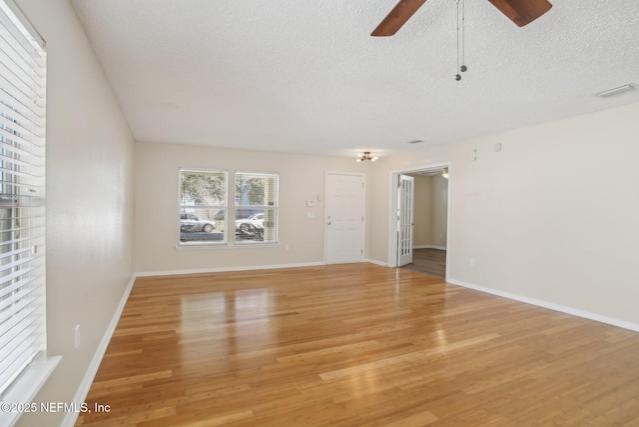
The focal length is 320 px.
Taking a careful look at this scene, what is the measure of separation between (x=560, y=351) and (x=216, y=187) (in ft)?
18.4

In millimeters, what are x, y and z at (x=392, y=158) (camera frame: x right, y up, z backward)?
(1586, 1187, -6875)

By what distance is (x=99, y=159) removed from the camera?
8.53 ft

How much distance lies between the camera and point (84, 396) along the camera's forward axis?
6.73 ft

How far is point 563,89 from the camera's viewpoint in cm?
306

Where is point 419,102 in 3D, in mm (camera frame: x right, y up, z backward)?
(1105, 1221, -3504)

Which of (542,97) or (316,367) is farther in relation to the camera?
(542,97)

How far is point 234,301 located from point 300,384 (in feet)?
7.27

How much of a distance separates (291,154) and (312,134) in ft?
5.82

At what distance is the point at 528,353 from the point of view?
9.16 feet

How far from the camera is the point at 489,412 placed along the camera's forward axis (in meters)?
1.97

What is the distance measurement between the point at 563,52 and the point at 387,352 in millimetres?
2727

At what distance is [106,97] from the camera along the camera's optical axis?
2930mm

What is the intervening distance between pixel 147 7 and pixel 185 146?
4.25 meters

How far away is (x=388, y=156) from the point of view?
22.8ft

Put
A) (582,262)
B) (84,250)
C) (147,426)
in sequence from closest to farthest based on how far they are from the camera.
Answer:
(147,426), (84,250), (582,262)

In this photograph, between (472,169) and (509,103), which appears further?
(472,169)

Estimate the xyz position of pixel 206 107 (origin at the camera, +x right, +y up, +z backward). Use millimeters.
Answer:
(-1330, 1242, -3732)

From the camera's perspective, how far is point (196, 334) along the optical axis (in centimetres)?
311

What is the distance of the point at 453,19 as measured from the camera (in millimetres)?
2000

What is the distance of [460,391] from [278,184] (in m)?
5.13

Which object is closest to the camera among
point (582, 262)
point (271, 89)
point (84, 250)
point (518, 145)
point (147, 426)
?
point (147, 426)
